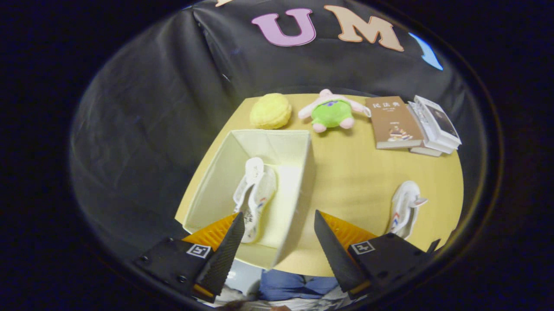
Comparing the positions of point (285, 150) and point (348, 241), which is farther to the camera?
point (285, 150)

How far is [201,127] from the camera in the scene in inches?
27.07

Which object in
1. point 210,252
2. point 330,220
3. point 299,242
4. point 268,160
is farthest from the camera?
point 268,160

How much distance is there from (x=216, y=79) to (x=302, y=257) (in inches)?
40.02

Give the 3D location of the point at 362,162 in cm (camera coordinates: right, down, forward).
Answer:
(24.1, 0.4, 36.9)

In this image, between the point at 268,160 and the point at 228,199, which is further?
the point at 268,160

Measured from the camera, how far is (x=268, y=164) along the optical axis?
16.50 inches

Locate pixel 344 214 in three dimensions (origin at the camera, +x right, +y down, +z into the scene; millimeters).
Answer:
(157, 151, 300)

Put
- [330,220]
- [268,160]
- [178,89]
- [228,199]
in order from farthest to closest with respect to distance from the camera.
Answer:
[178,89]
[268,160]
[228,199]
[330,220]

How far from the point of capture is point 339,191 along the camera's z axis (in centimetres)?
33.8

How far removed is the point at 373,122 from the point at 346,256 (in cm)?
48.9

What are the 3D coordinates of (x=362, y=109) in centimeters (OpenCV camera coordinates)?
(28.7, -20.7, 40.4)

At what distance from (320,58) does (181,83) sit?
753mm

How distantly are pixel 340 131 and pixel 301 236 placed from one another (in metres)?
0.398

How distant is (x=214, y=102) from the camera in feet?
2.356

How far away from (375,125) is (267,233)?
1.616ft

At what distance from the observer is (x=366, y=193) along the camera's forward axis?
314 mm

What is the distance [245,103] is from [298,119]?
429mm

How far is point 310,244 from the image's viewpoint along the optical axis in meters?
0.271

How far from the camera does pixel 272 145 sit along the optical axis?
1.096 ft

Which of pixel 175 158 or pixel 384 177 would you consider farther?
pixel 175 158

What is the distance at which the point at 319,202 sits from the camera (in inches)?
13.13

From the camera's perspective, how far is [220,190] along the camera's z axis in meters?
0.310
